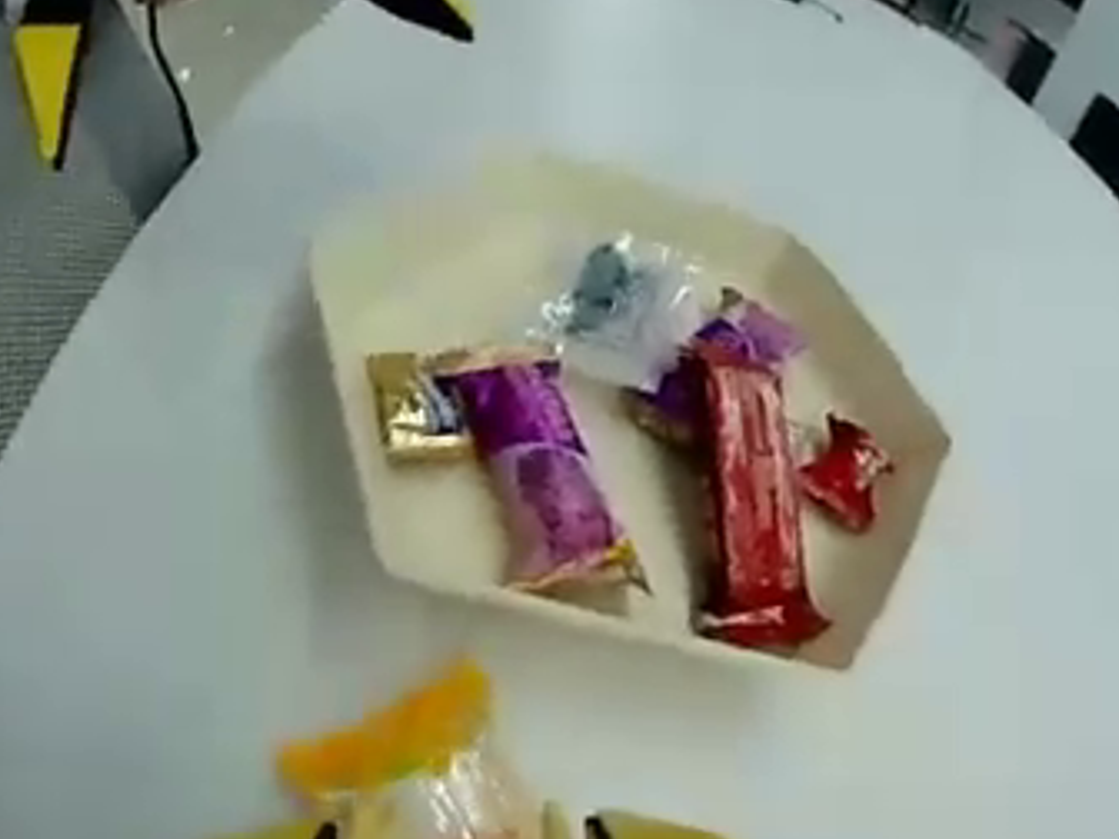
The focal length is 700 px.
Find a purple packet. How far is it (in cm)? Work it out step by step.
Location: (561, 527)
Endpoints: (494, 490), (588, 457)
Size in the image = sqrt((588 - 494)^2 + (490 - 457)^2) = 100 px
Physical size ≈ 2.7 cm
Distance = focal length * physical size / size in the image = 700 * 2.7 / 100 = 18.9 cm
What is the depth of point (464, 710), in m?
0.15
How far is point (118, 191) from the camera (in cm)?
27.6
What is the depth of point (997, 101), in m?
0.77
